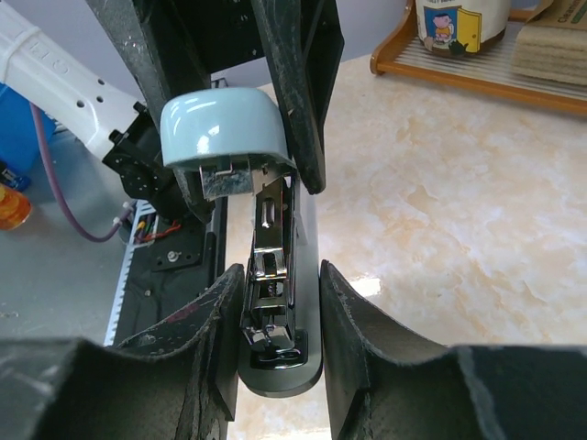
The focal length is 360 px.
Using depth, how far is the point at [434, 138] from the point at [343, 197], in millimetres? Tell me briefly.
The distance of the point at [434, 138] from the point at [343, 197] is about 143 millimetres.

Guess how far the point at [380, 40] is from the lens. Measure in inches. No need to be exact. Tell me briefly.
The point at [380, 40] is at a depth of 25 inches.

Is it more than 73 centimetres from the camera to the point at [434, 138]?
No.

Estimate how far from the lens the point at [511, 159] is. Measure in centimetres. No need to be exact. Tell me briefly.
The distance from the camera to the point at [511, 159] is 41 centimetres.

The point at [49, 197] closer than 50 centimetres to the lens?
No.

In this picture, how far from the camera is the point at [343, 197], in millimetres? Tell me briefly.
Measured from the camera, the point at [343, 197] is 448 millimetres away.

